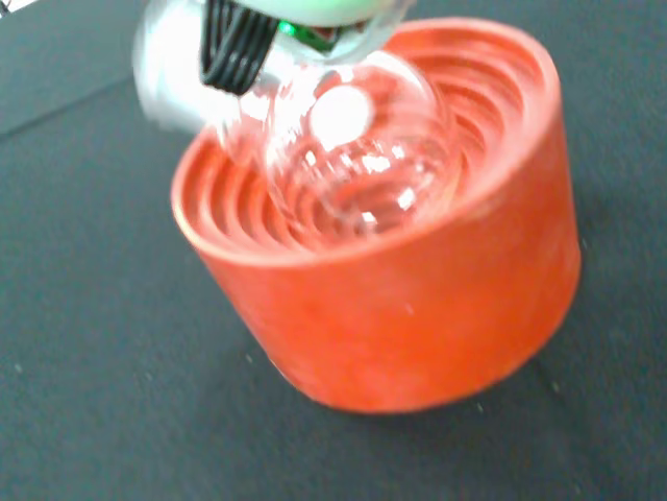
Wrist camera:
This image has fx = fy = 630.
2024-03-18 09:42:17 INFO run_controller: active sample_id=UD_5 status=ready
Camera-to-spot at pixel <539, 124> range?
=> 12.9 centimeters
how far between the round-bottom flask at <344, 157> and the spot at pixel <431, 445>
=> 6.8 centimeters
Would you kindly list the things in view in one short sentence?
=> A clear round-bottom flask, a red-orange ridged stand, part of a gripper with black cables and a green light, and a dark surface are in view.
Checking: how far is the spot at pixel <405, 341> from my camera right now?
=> 13.5 centimeters
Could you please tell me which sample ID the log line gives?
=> The sample ID in the log line is UD_5.
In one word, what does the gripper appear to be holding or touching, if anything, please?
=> Flask
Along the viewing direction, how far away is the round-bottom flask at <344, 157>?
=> 14.7 centimeters
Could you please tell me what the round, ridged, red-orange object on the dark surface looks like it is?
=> A flask support ring
